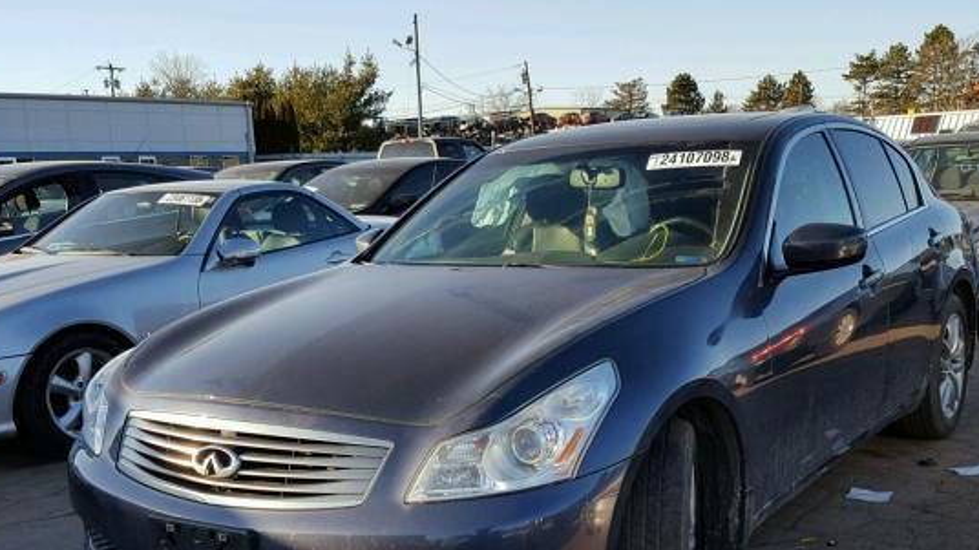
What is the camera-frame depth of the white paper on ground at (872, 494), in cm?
464.5
